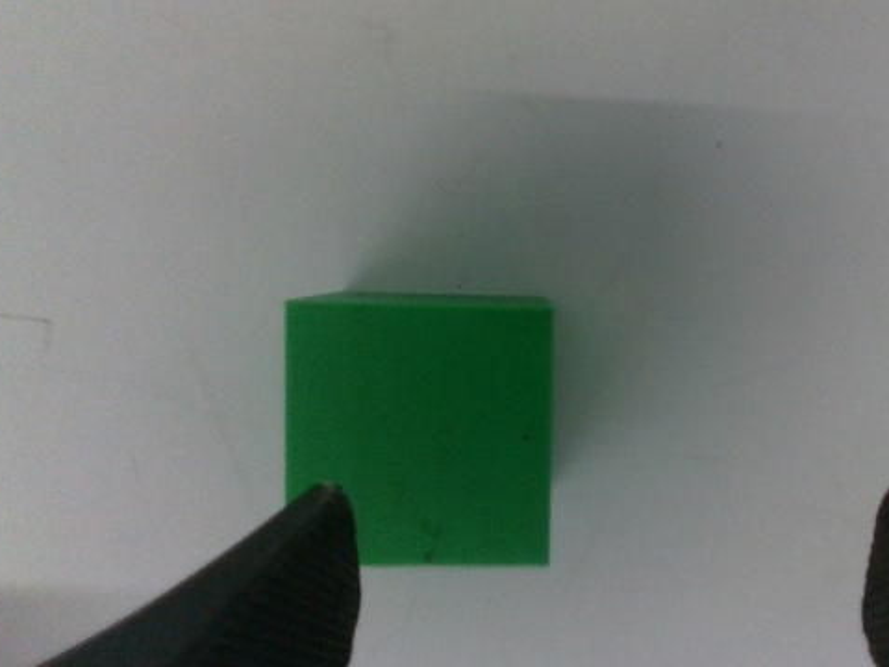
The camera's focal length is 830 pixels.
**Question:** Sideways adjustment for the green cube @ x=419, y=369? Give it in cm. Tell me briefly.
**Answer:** Maybe 3.3 centimeters to the left.

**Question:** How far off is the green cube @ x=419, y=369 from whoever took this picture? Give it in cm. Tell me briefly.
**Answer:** It's 15.5 centimeters away.

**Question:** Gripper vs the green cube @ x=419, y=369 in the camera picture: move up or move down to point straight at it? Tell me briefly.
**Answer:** In the picture, up.

